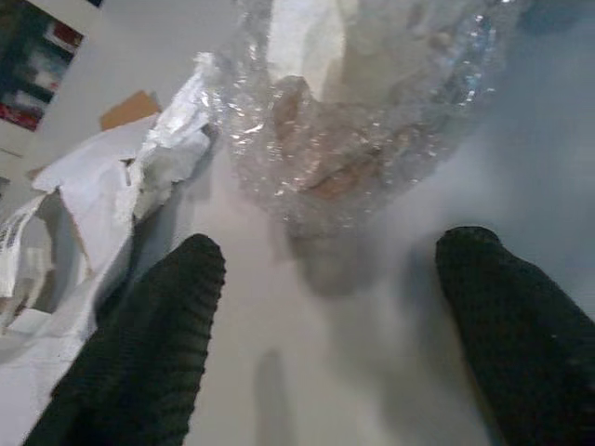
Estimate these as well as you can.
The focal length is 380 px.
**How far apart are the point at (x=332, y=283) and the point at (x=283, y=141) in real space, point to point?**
Roughly 2.3 inches in a straight line.

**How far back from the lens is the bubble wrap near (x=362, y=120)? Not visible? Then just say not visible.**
It's about 3.1 inches away.

